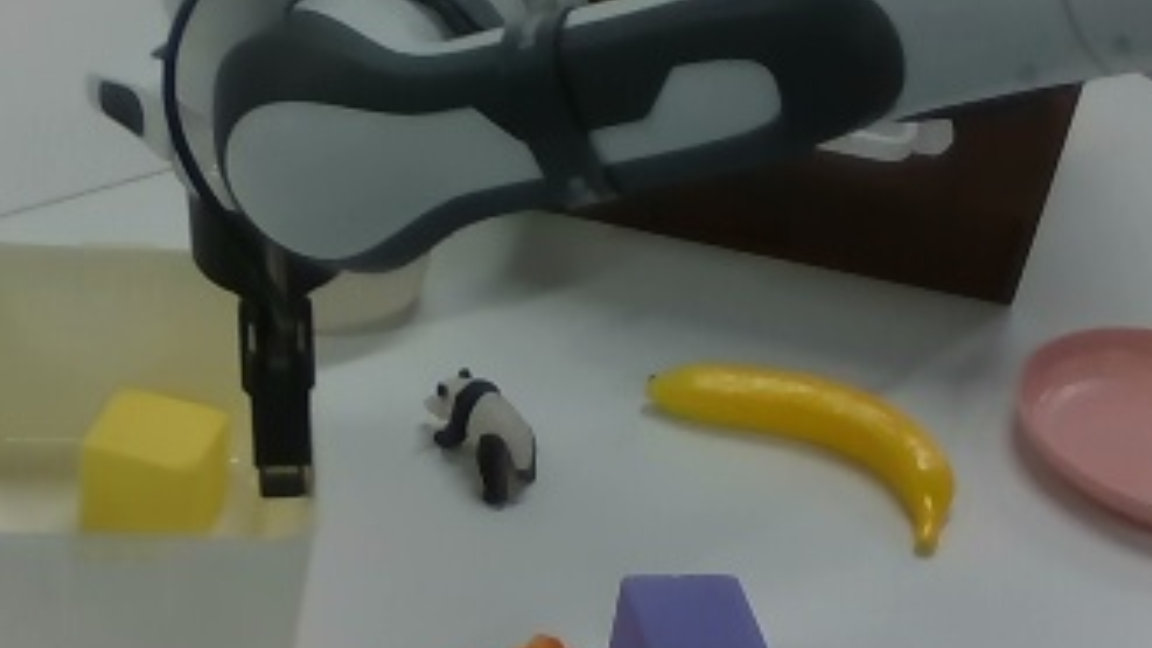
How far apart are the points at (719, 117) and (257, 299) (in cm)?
31.6
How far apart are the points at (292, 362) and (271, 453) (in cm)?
5.1
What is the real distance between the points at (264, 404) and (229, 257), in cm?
6.7
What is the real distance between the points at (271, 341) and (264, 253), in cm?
4.3
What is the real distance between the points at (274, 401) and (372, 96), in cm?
25.3
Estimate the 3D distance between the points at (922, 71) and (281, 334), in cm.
36.7
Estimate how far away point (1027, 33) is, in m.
0.658
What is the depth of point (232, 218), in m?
0.924
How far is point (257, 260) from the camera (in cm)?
93.6
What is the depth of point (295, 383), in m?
0.942
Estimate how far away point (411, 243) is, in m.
0.764
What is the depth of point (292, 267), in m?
0.940
